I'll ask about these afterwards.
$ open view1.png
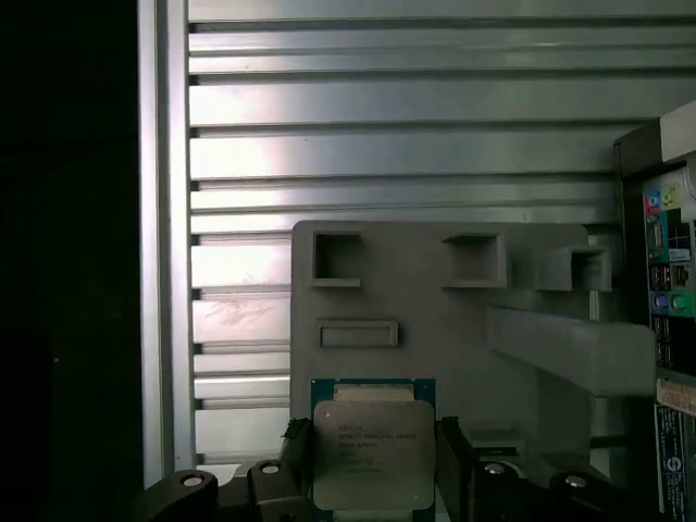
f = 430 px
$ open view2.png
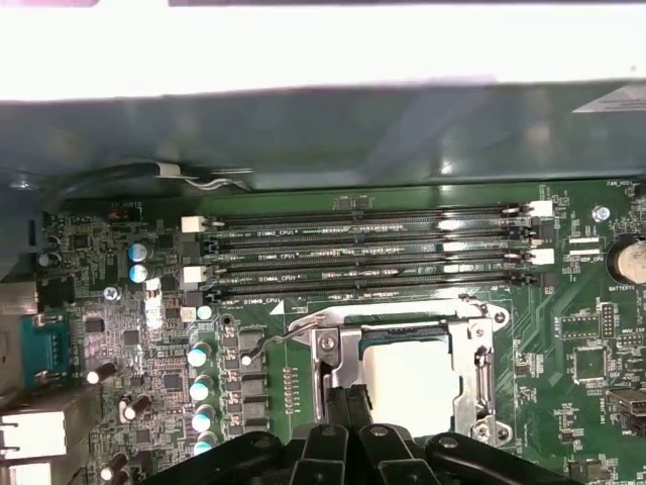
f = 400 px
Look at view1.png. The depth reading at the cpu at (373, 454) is 5.9 inches.
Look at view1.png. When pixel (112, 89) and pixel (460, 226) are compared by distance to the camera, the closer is pixel (460, 226).
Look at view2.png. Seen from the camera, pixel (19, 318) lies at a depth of 6.5 inches.
